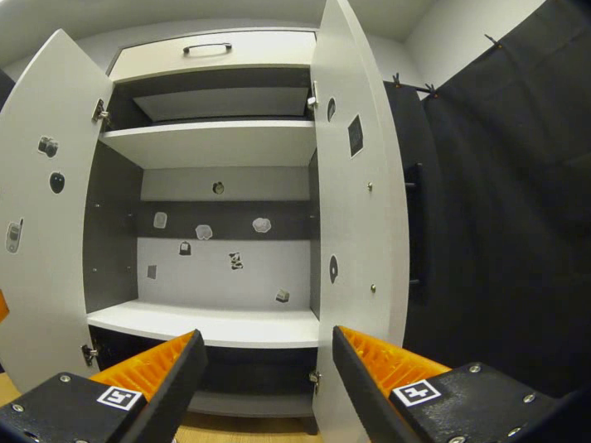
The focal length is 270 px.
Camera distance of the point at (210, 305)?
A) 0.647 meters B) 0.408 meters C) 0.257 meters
A) 0.647 meters
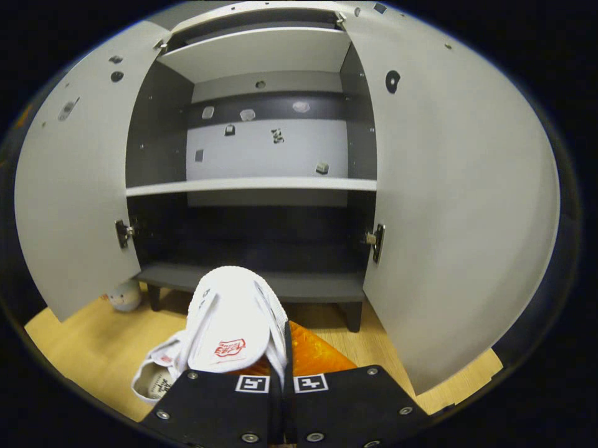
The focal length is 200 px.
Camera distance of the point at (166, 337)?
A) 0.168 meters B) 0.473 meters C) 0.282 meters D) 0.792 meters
C) 0.282 meters
